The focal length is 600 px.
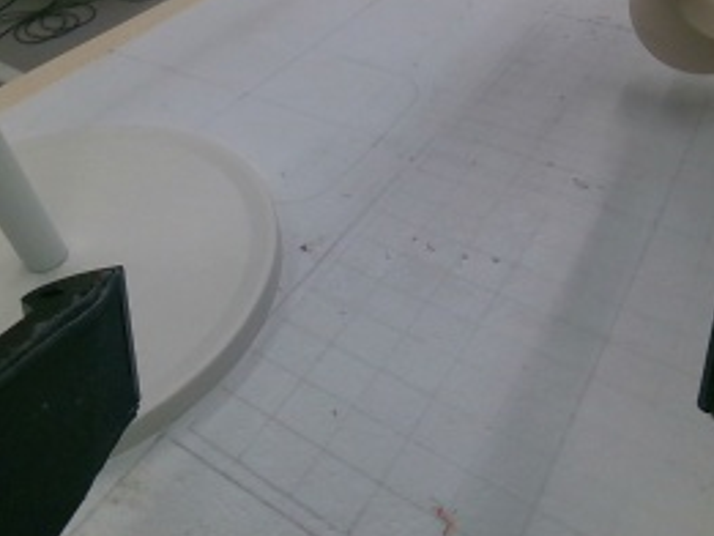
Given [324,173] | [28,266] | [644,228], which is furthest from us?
[324,173]

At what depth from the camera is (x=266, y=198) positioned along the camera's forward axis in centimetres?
30.0

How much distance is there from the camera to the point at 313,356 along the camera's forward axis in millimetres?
246

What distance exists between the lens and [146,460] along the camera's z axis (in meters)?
0.219

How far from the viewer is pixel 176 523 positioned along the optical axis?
203 millimetres

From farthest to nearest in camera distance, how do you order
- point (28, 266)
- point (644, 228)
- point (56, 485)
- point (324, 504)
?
point (644, 228)
point (28, 266)
point (324, 504)
point (56, 485)

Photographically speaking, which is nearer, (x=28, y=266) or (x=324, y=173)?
(x=28, y=266)

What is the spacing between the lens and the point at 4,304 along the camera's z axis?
0.259m

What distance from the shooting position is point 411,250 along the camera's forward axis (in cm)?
28.5

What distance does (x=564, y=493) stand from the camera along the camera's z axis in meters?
0.204

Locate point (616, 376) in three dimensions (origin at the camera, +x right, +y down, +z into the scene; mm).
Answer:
(102, 42, 233)

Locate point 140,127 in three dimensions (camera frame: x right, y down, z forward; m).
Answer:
(-0.126, -0.083, 0.346)

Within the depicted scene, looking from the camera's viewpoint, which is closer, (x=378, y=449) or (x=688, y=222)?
(x=378, y=449)

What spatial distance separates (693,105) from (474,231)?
7.09 inches

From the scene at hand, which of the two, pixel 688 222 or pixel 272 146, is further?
pixel 272 146

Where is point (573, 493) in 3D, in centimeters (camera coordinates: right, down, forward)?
(7.4, 7.7, 20.4)

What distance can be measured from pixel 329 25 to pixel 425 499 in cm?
36.3

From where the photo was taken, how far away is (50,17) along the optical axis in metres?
1.958

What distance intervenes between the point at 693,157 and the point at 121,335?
0.331 metres

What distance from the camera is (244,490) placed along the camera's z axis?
0.210m

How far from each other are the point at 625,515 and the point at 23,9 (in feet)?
7.876

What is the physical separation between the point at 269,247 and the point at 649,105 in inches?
9.88

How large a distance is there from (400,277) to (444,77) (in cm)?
17.9
